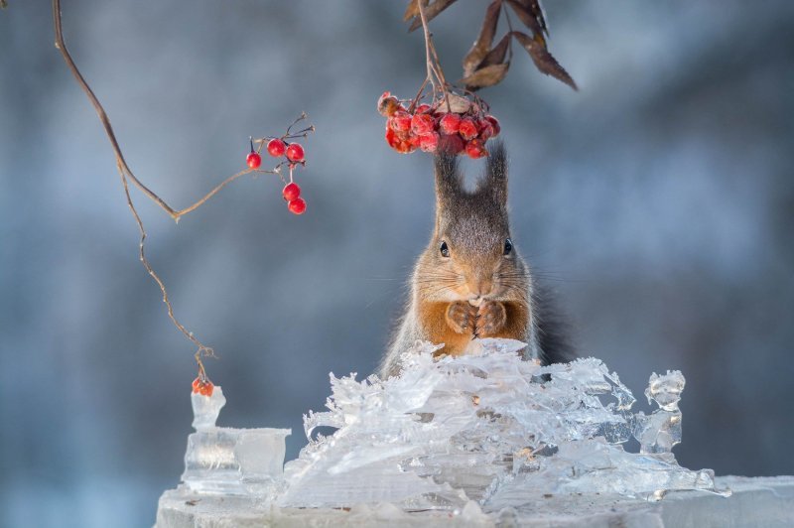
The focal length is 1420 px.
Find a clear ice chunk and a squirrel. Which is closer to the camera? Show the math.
Clear ice chunk: pixel (486, 435), depth ≈ 58.9 cm
Squirrel: pixel (475, 277), depth ≈ 73.3 cm
Comparison: 58.9 < 73.3
Closer: clear ice chunk
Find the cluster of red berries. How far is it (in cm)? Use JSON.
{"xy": [437, 128], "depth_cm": 67.0}
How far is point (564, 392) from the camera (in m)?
0.605
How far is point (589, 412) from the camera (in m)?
0.607
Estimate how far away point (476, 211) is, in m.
0.766
